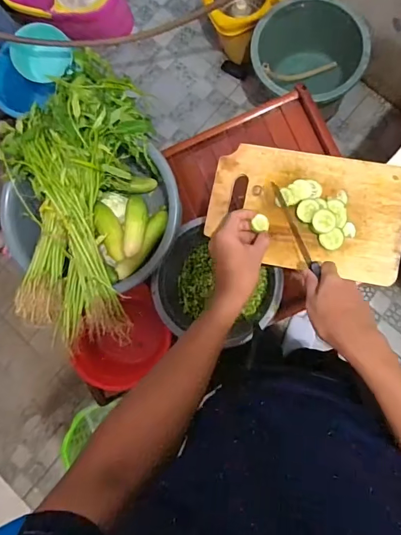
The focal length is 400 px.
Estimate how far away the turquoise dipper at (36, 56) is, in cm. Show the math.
Edge pixels: (8, 53), (73, 53)
True size: about 21.2 cm
Apparent size = 73 - 8 = 65 px
Distance = focal length * true size / apparent size = 400 * 21.2 / 65 = 130.5 cm
